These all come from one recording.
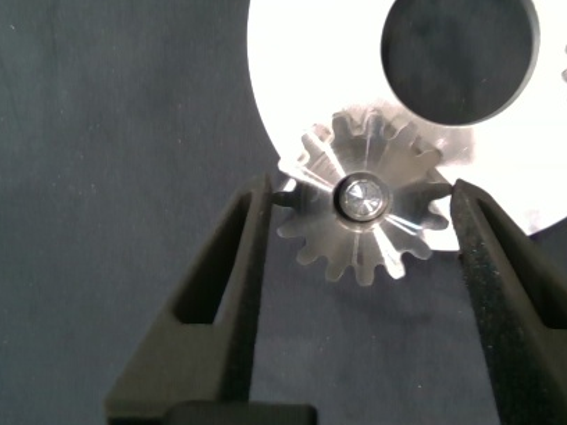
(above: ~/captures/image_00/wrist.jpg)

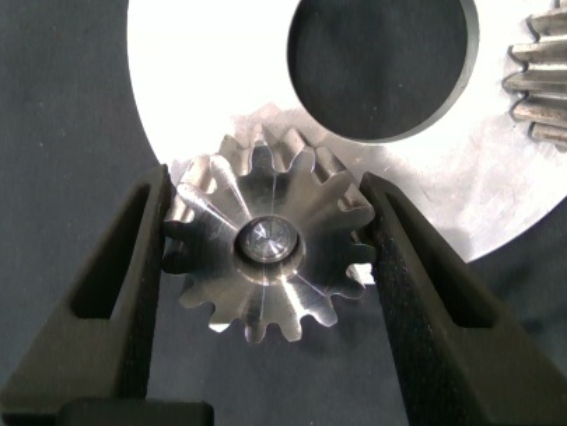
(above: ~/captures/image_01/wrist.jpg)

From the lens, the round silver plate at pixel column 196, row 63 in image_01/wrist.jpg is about 12.3 cm away.
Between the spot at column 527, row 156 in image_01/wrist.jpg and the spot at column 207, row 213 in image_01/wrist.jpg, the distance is 9.7 cm.
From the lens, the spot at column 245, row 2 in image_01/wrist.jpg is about 11.9 cm away.
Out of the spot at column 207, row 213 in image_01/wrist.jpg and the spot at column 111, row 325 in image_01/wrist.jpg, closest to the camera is the spot at column 111, row 325 in image_01/wrist.jpg.
